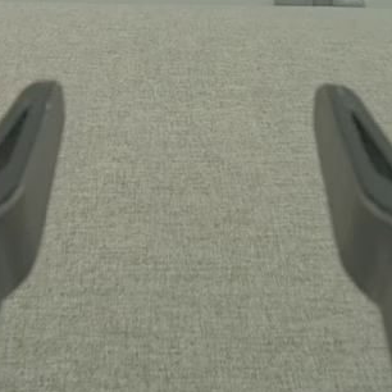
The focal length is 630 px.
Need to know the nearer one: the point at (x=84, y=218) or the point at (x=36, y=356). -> The point at (x=36, y=356)
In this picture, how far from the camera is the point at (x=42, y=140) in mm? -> 92 millimetres
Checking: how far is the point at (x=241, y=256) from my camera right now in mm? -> 253 millimetres
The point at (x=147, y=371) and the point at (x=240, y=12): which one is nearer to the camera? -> The point at (x=147, y=371)
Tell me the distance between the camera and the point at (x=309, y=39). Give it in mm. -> 390 millimetres
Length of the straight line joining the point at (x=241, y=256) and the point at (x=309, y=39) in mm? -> 192 millimetres
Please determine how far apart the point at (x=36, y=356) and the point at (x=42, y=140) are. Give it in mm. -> 146 millimetres
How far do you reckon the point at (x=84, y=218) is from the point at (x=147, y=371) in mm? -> 71 millimetres
